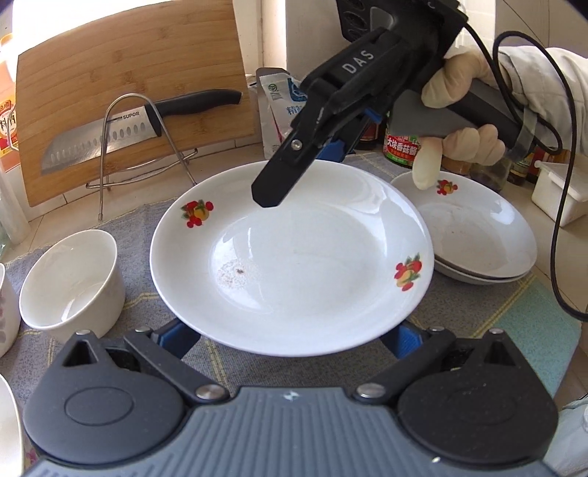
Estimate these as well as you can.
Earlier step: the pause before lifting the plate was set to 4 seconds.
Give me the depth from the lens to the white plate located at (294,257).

about 187 millimeters

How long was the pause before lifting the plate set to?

The pause was set to 4 seconds.

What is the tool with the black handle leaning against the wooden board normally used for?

It is a kitchen knife, normally used for cutting and chopping food.

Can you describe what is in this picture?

A black gripper holds a white plate decorated with small fruit designs above a grey mat, with cups, other dishes, a knife and a wooden board around it.

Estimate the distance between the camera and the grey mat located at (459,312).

about 198 millimeters

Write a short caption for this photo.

A white plate with a fruit pattern is held up by a gripper over a kitchen counter.

